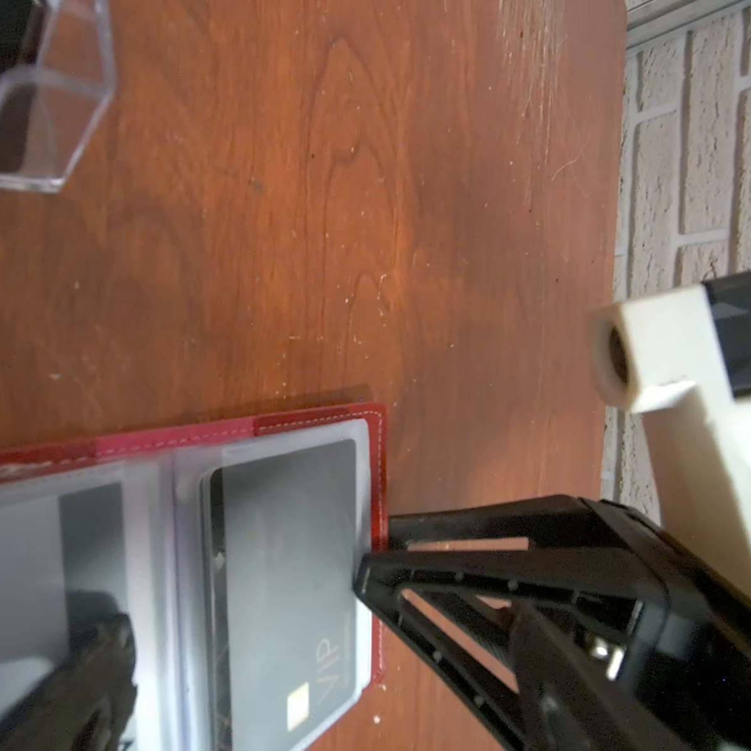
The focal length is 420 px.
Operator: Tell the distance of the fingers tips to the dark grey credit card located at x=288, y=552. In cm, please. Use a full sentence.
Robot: From the fingertips, the distance to the dark grey credit card located at x=288, y=552 comes to 3 cm.
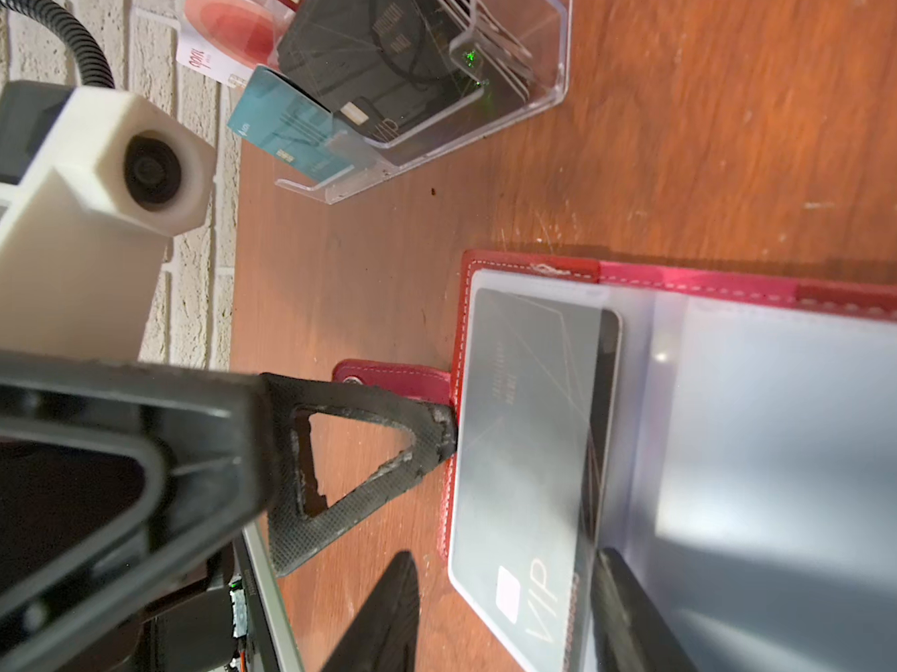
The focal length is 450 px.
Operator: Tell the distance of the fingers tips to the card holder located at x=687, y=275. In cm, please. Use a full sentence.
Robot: From the fingertips, the distance to the card holder located at x=687, y=275 comes to 7 cm.
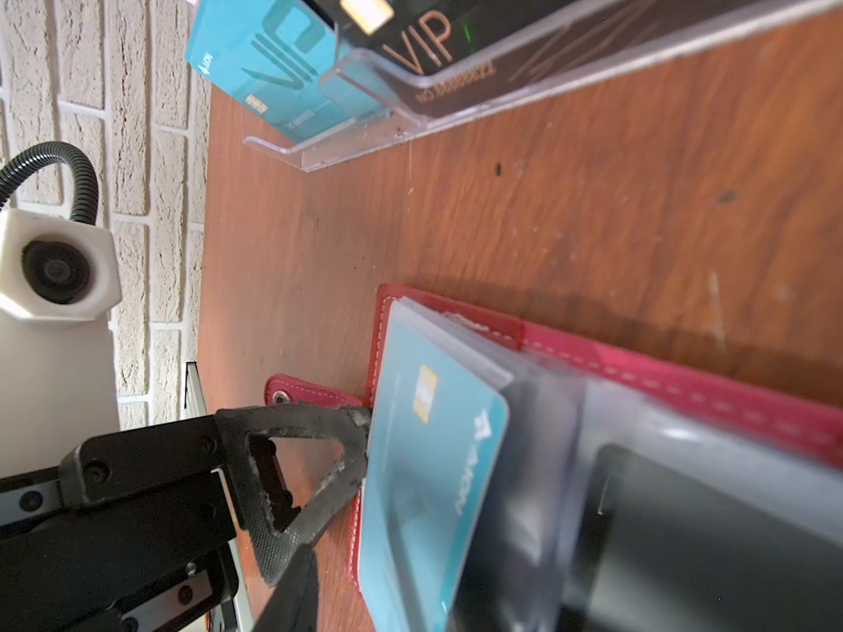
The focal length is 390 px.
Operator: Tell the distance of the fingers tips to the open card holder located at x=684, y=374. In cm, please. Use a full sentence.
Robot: From the fingertips, the distance to the open card holder located at x=684, y=374 comes to 8 cm.
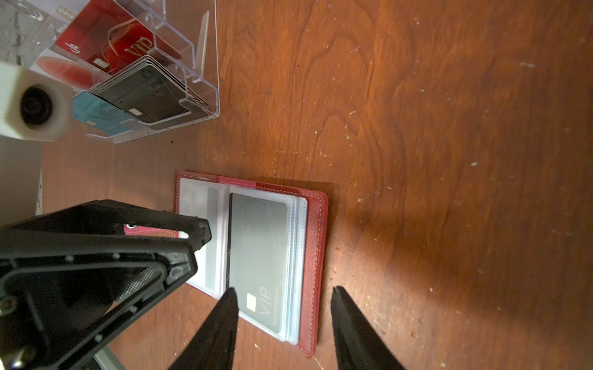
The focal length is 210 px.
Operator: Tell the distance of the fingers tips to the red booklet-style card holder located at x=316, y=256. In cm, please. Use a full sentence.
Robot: From the fingertips, the distance to the red booklet-style card holder located at x=316, y=256 comes to 4 cm.
